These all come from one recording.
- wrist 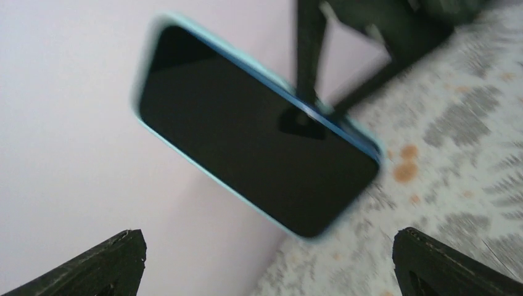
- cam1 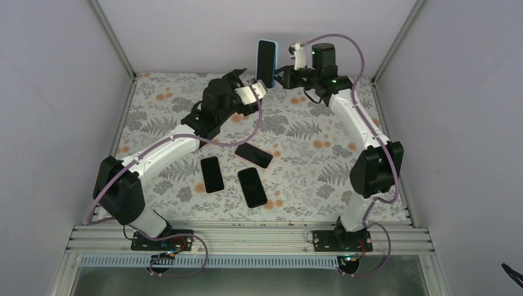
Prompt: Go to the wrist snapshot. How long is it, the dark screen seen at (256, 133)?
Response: ~14.3 cm

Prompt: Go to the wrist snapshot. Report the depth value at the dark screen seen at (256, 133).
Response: ~15.1 cm

